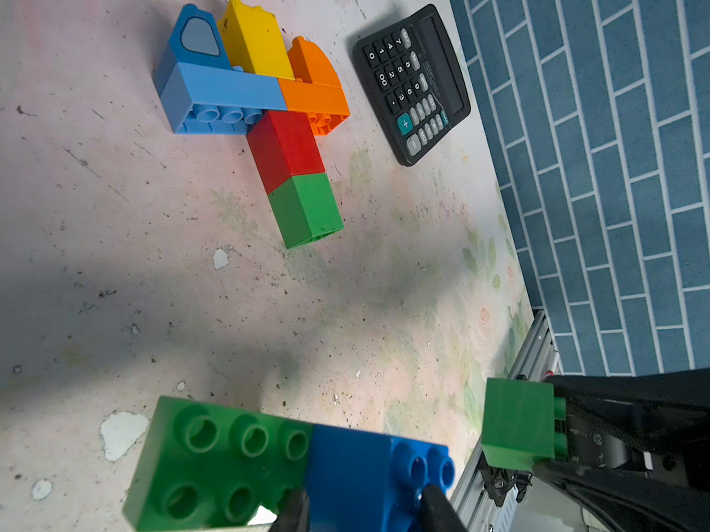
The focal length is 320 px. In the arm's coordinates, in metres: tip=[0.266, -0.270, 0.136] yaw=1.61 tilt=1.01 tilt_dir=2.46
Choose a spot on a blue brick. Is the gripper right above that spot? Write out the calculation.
Blue brick: at (370, 523)
Going straight down, the gripper lands at: (364, 489)
Error right in the image ≈ -0.003 m
Error up in the image ≈ -0.007 m
Image right, in the arm's axes = (cos(yaw), sin(yaw)) = (cos(1.61), sin(1.61)) = (-0.039, 0.999)
Image up, in the arm's axes = (-sin(yaw), cos(yaw)) = (-0.999, -0.039)
Move = error right × image right + error up × image up = -0.003 × (-0.039, 0.999) + (-0.007) × (-0.999, -0.039) = (0.007, -0.003) m
Goal = tip + move = (0.266, -0.270) + (0.007, -0.003) = (0.273, -0.273) m
Distance to move = √(0.007² + (-0.003)²) = 0.008 m
Lined up (within 0.02 m)? 0.008 < 0.02, so yes
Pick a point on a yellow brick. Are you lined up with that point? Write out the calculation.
Yellow brick: at (249, 30)
Going straight down, the gripper lands at: (364, 489)
Error right in the image ≈ -0.010 m
Error up in the image ≈ 0.224 m
Image right, in the arm's axes = (cos(yaw), sin(yaw)) = (cos(1.61), sin(1.61)) = (-0.039, 0.999)
Image up, in the arm's axes = (-sin(yaw), cos(yaw)) = (-0.999, -0.039)
Move = error right × image right + error up × image up = -0.010 × (-0.039, 0.999) + 0.224 × (-0.999, -0.039) = (-0.223, -0.019) m
Goal = tip + move = (0.266, -0.270) + (-0.223, -0.019) = (0.043, -0.289) m
Distance to move = √((-0.223)² + (-0.019)²) = 0.224 m
Lined up (within 0.02 m)? 0.224 ≥ 0.02, so no
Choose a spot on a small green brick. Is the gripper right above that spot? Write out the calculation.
Small green brick: at (224, 460)
Going straight down, the gripper lands at: (364, 489)
Error right in the image ≈ -0.032 m
Error up in the image ≈ 0.008 m
Image right, in the arm's axes = (cos(yaw), sin(yaw)) = (cos(1.61), sin(1.61)) = (-0.039, 0.999)
Image up, in the arm's axes = (-sin(yaw), cos(yaw)) = (-0.999, -0.039)
Move = error right × image right + error up × image up = -0.032 × (-0.039, 0.999) + 0.008 × (-0.999, -0.039) = (-0.007, -0.032) m
Goal = tip + move = (0.266, -0.270) + (-0.007, -0.032) = (0.259, -0.302) m
Distance to move = √((-0.007)² + (-0.032)²) = 0.033 m
Lined up (within 0.02 m)? 0.033 ≥ 0.02, so no
